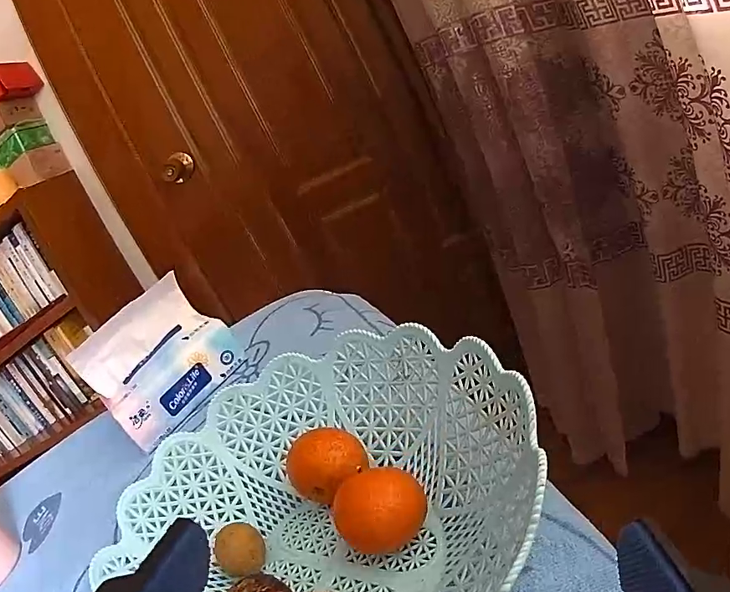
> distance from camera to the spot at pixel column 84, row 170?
around 1128 millimeters
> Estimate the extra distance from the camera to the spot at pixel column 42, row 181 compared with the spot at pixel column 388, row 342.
around 715 millimeters
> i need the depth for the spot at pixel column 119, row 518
around 228 millimeters
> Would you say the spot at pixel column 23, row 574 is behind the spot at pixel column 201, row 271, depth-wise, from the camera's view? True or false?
false
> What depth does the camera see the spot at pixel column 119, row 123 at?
around 1090 millimeters
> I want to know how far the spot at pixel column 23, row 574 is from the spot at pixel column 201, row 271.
around 967 millimeters
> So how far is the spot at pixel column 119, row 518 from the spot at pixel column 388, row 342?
around 170 millimeters
